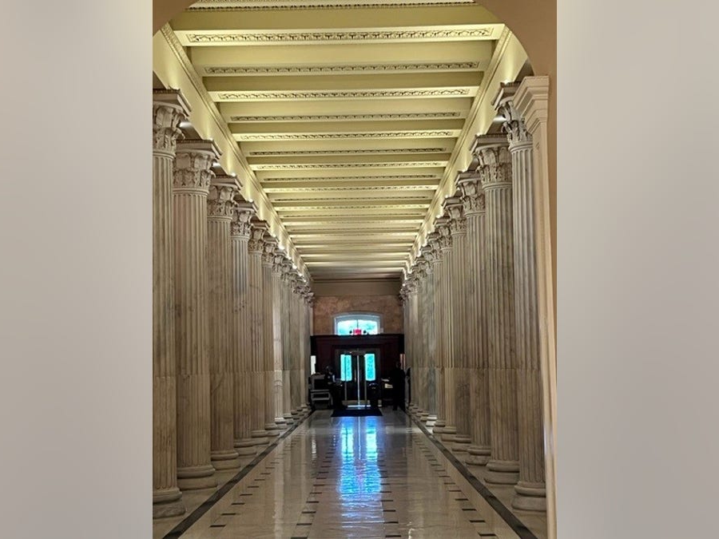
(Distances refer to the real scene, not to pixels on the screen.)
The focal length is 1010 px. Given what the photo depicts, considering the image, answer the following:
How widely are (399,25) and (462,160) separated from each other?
21.4 ft

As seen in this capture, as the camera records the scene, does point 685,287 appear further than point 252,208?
No

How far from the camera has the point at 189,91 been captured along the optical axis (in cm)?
1451

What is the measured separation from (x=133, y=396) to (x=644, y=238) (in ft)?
7.08

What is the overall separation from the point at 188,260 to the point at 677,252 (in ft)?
39.7

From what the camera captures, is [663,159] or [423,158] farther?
[423,158]

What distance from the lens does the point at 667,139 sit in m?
2.73

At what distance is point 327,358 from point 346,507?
114 feet

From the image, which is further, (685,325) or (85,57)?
(85,57)

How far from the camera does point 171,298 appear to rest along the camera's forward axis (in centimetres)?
1195

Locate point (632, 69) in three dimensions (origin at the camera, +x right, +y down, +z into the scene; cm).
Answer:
(82, -60, 304)

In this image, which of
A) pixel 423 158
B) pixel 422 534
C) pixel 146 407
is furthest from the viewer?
pixel 423 158

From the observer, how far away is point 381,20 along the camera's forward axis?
1313 centimetres

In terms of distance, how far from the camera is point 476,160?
15.7 meters

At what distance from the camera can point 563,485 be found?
400 cm

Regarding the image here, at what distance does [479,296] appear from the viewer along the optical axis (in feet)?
55.0

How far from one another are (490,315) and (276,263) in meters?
15.5

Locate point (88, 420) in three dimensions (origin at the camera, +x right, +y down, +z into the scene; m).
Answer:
(-0.94, 0.52, 3.47)

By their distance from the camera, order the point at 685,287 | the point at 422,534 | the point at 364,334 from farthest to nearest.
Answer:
the point at 364,334, the point at 422,534, the point at 685,287

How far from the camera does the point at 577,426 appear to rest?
3721mm

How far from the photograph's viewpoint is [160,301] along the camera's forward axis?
11.8 m

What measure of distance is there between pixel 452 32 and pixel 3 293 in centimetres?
1142

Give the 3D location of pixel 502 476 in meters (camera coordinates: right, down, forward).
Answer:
(1.93, 2.78, 13.52)
